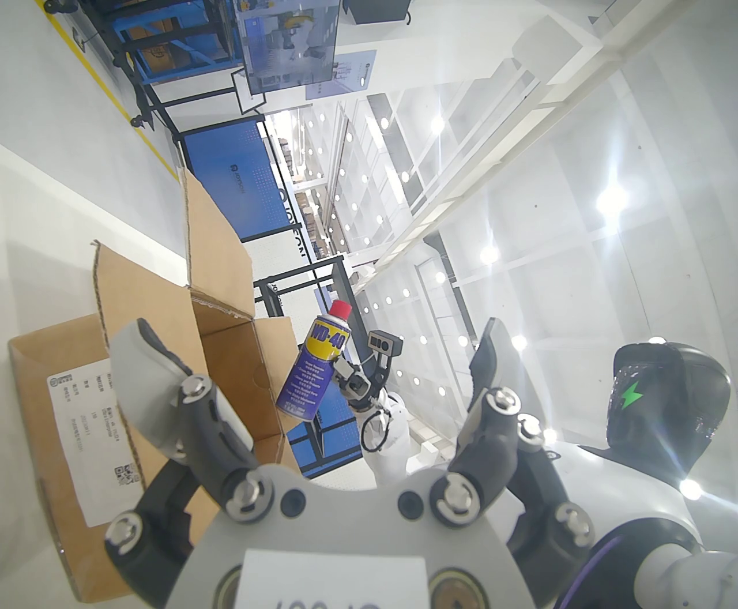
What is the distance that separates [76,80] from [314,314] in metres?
2.60

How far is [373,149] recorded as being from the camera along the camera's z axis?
5.71 meters

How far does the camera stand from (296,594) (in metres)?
0.04

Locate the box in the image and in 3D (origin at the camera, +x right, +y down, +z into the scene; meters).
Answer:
(70,379), at (-0.222, 0.055, 0.203)

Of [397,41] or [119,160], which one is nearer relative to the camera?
[119,160]

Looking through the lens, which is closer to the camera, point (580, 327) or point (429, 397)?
point (580, 327)

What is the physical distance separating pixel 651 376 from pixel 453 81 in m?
4.64

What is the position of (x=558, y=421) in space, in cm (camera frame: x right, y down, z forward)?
(391.7, 213.0, 505.1)

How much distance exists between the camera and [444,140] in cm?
496.4

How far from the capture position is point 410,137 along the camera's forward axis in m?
5.15

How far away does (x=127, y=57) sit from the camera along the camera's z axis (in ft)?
6.81

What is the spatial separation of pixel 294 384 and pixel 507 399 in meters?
0.39

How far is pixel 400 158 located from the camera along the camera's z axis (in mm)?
5590

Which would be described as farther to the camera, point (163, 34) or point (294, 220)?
point (294, 220)

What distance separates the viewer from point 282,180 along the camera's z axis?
3.31 meters

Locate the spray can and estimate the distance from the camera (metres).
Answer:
(317, 361), 0.433 metres

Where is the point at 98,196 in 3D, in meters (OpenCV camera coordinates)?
(-1.401, -0.623, 1.431)

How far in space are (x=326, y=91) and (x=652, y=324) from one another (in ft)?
18.38

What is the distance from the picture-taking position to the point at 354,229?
6.54 meters
